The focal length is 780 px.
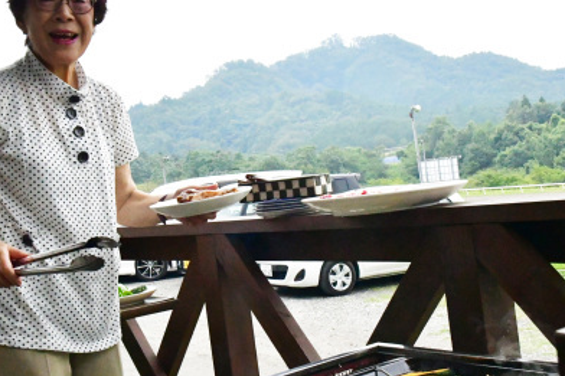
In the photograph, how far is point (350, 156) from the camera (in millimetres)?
2464

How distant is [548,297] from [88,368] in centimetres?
103

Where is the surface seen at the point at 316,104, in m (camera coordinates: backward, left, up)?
(-2.84, -0.12, 0.30)

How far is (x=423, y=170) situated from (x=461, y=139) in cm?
17

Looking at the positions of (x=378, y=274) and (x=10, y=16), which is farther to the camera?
(x=378, y=274)

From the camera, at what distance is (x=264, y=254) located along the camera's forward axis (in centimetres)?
237

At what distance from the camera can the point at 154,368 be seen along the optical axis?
283 centimetres

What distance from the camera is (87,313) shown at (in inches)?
69.6

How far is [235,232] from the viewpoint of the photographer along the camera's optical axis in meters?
2.36

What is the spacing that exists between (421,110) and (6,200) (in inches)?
50.7

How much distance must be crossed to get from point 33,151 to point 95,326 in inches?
16.7

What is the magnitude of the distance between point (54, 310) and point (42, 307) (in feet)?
0.10

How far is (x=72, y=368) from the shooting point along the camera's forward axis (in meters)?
1.80

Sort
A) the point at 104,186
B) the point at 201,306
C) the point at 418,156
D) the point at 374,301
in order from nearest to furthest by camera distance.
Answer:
the point at 104,186 → the point at 418,156 → the point at 201,306 → the point at 374,301

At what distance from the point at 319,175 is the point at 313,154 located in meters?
0.67

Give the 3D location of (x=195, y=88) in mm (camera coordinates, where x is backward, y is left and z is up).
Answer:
(-3331, 371, 423)

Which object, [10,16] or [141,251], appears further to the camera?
[141,251]

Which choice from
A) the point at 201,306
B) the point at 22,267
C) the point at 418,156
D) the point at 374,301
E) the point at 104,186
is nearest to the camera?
the point at 22,267

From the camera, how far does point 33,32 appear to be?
1790mm

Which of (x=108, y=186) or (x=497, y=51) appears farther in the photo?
(x=497, y=51)

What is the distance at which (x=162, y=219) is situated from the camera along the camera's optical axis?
2.13 meters

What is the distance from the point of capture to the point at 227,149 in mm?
3062

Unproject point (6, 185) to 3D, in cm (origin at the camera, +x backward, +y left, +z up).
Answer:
(-171, 61, 1)
